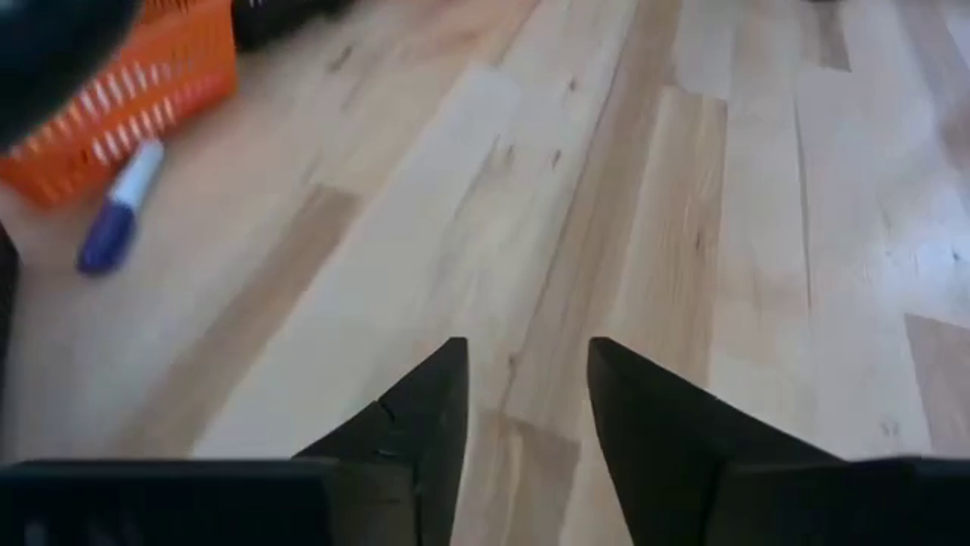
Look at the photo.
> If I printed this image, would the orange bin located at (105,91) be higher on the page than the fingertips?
yes
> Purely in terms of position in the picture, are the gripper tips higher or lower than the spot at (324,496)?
higher
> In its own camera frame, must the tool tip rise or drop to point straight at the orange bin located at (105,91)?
up
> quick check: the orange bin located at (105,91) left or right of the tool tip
left
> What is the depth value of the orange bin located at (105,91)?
227 millimeters
